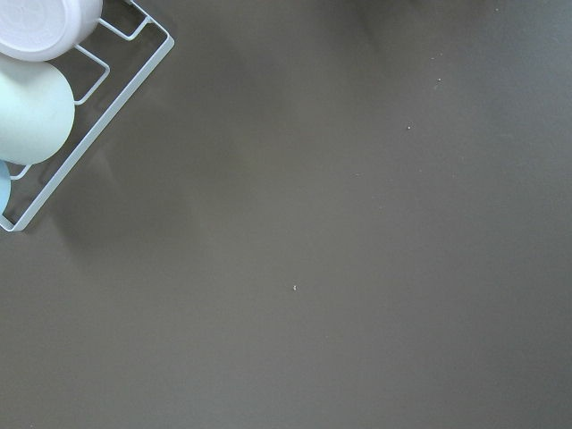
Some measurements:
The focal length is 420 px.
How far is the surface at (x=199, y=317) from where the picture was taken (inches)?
15.0 inches

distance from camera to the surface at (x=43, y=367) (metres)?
0.390 metres

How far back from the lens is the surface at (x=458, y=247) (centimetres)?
36.4 centimetres

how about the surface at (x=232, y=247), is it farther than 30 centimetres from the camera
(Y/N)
Y

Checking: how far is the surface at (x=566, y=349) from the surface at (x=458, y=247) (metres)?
0.129 metres

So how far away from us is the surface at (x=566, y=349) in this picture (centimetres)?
35.9 centimetres

